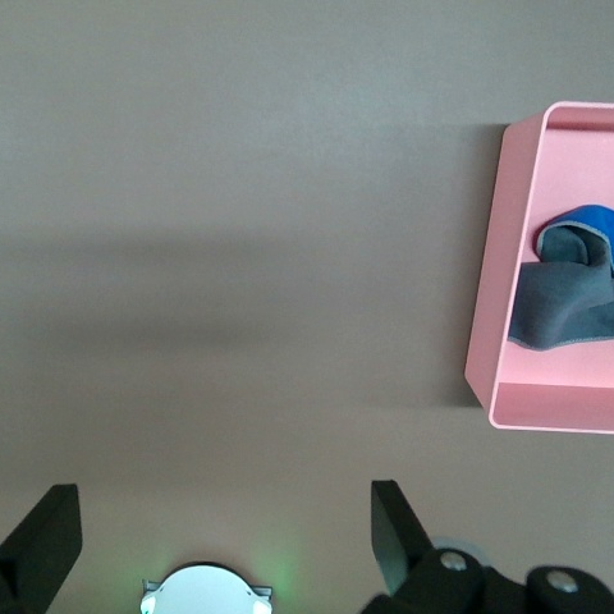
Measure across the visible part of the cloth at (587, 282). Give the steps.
True size ≈ 16.1 cm
Opposite edges: (587, 205), (587, 342)
Size in the image = 342 − 205 = 137 px
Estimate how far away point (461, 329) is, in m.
0.59
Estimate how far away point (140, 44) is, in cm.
52.1
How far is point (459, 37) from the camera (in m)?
0.51
